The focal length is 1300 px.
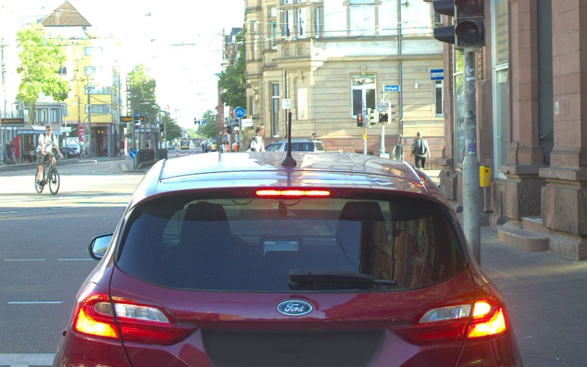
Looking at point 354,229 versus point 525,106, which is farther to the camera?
point 525,106

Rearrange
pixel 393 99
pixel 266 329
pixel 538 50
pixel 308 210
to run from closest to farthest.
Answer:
pixel 266 329
pixel 308 210
pixel 538 50
pixel 393 99

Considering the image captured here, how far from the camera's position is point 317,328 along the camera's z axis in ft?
13.6

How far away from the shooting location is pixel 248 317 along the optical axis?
4164 millimetres

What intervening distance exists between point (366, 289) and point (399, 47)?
5884 centimetres

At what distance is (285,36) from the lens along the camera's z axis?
69.8 m

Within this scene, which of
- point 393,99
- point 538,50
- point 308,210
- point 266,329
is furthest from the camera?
point 393,99

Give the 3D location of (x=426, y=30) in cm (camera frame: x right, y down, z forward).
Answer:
(635, -727, 6213)

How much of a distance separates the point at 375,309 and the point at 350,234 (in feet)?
0.84

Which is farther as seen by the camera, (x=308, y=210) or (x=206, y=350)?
(x=308, y=210)

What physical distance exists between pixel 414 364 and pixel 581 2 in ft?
36.7

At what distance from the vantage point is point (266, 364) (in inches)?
163

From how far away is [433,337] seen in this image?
423 cm

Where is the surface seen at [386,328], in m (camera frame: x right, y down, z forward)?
(0.30, 0.47, 4.20)

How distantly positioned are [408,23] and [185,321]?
194ft

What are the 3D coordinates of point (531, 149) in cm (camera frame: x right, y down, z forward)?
(319, -46, 1742)

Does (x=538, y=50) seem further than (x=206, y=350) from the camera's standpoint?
Yes

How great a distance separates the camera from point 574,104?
15141 millimetres

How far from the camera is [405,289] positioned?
420 cm

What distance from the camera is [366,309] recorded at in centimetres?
418

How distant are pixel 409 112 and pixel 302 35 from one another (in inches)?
253

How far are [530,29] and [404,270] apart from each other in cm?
1358

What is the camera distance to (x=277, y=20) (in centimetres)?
6965
